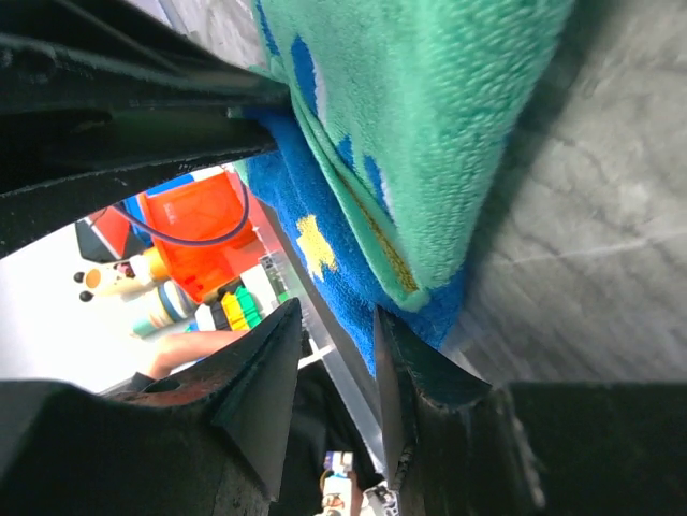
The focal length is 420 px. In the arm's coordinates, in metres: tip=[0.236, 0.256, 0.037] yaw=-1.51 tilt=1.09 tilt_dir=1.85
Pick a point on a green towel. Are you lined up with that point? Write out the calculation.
Green towel: at (415, 169)
Where the gripper would land if lowered straight down: (348, 302)
Error right in the image ≈ 0.014 m
Error up in the image ≈ 0.081 m
Image right, in the arm's axes = (cos(yaw), sin(yaw)) = (cos(-1.51), sin(-1.51)) = (0.061, -0.998)
Image up, in the arm's axes = (-sin(yaw), cos(yaw)) = (0.998, 0.061)
Move = error right × image right + error up × image up = 0.014 × (0.061, -0.998) + 0.081 × (0.998, 0.061) = (0.082, -0.009) m
Target = tip + move = (0.236, 0.256) + (0.082, -0.009) = (0.318, 0.247) m
Length of the move = √(0.082² + (-0.009)²) = 0.082 m
Lined up (within 0.02 m)? 0.082 ≥ 0.02, so no
